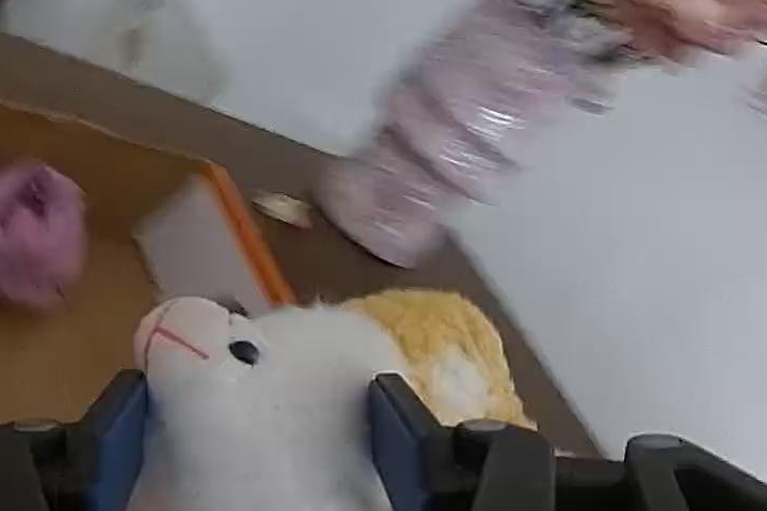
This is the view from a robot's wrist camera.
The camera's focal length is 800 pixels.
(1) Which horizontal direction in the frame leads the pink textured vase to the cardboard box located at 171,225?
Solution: left
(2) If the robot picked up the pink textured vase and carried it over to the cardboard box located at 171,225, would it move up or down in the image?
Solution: down
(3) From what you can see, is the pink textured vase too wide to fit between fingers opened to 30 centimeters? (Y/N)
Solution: N
